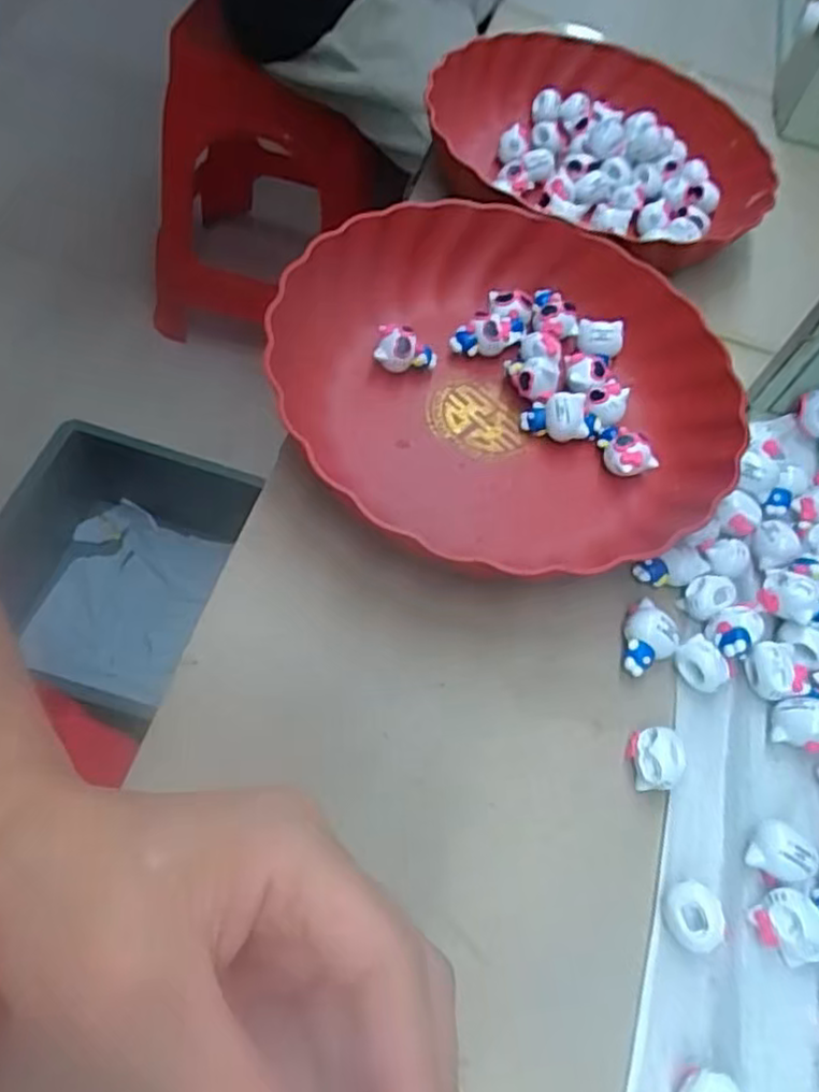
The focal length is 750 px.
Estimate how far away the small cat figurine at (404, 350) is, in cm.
42.0
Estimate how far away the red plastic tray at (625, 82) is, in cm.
53.1
